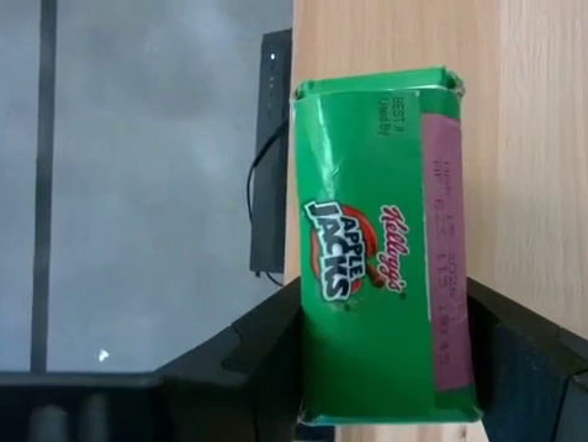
<question>how much to nudge the hand left or right for the upright green box at pixel x=379, y=241
Measure in cm.</question>
<answer>Left: 0.5 cm.</answer>
<question>From the camera, how far is the upright green box at pixel x=379, y=241 in cm?</question>
<answer>Roughly 7.8 cm.</answer>
